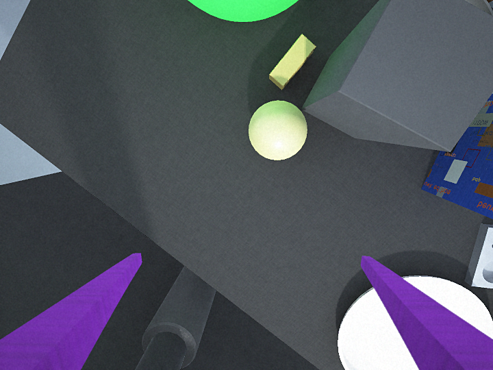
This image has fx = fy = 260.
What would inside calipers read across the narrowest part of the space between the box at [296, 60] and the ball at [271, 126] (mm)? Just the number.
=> 16
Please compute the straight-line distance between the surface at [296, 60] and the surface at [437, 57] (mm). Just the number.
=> 174
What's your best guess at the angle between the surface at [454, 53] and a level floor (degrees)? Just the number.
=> 0
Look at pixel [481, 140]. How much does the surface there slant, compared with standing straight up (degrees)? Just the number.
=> 0
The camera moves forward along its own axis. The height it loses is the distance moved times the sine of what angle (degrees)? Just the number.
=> 77
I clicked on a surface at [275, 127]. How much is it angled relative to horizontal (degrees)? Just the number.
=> 10
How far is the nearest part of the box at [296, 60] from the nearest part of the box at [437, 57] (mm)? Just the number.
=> 21
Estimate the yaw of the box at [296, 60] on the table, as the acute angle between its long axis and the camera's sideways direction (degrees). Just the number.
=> 50
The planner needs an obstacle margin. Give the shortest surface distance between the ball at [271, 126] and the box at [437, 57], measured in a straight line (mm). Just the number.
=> 6
